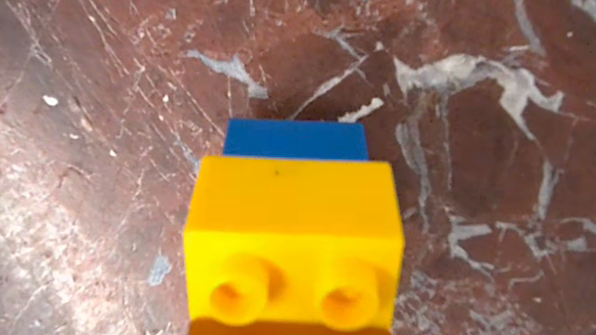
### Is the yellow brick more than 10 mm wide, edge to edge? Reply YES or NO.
YES

